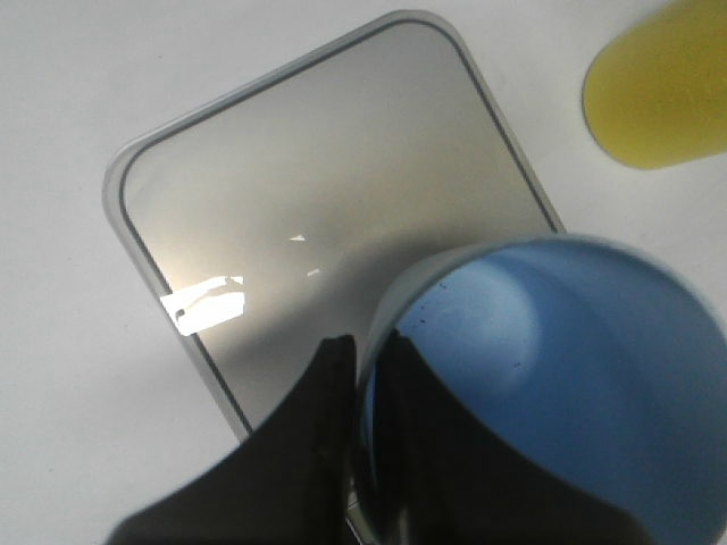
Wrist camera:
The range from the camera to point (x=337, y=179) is 7.9 inches.
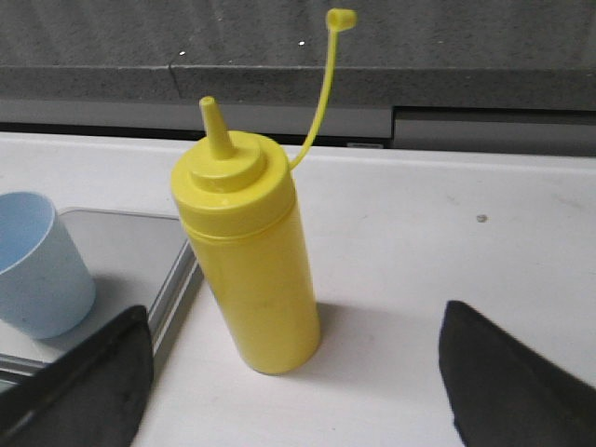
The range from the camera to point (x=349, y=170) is 18.4 inches.
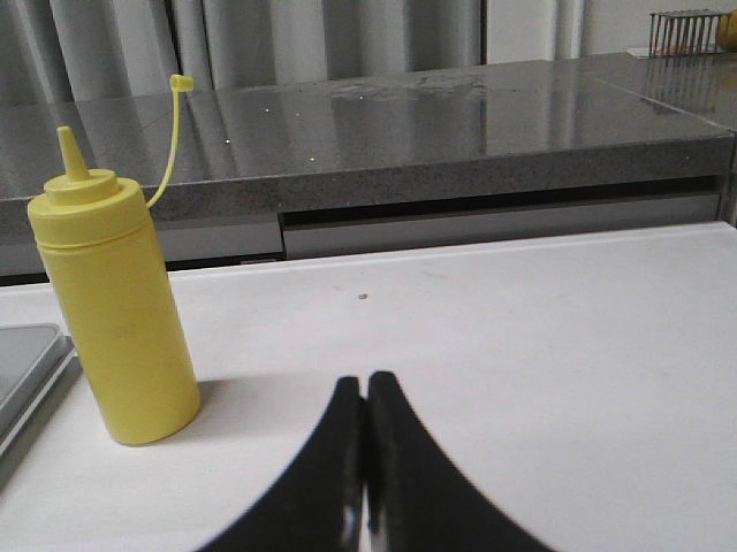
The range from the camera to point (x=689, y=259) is 20.9 inches.
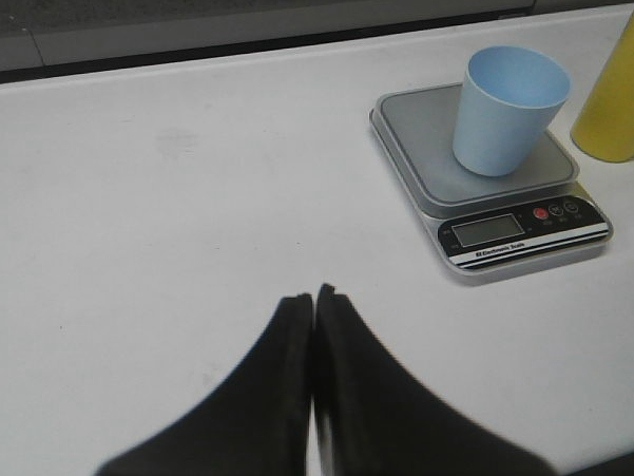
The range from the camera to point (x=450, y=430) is 2.7 inches.
